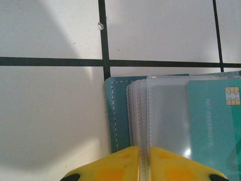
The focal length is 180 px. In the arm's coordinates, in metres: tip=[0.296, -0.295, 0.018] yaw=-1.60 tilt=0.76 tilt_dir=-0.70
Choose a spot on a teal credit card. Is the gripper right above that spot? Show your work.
Teal credit card: pixel (235, 126)
Spot straight below the gripper: (141, 155)
Error right in the picture: about 0.053 m
Error up in the picture: about 0.015 m
Picture right, in the arm's axes = (cos(yaw), sin(yaw)) = (cos(-1.60), sin(-1.60)) = (-0.029, -1.000)
Picture up, in the arm's axes = (-sin(yaw), cos(yaw)) = (1.000, -0.029)
Move = error right * picture right + error up * picture up = 0.053 * (-0.029, -1.000) + 0.015 * (1.000, -0.029) = (0.013, -0.053) m
New position = tip + move = (0.296, -0.295) + (0.013, -0.053) = (0.309, -0.348) m
Length of the move = sqrt(0.013^2 + (-0.053)^2) = 0.055 m
Lined up (within 0.02 m)? 0.055 >= 0.02, so no
